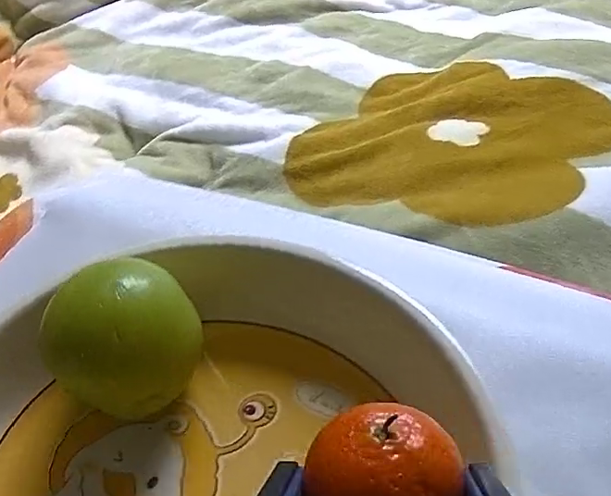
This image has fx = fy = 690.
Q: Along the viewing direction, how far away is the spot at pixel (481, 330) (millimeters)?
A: 239 mm.
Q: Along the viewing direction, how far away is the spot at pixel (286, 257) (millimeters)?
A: 229 mm.
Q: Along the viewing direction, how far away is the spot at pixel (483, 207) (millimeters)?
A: 512 mm.
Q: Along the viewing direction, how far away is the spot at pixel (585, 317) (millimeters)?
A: 239 mm.
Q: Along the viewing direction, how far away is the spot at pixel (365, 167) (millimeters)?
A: 580 mm.
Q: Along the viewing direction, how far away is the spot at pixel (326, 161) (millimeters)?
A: 596 mm.
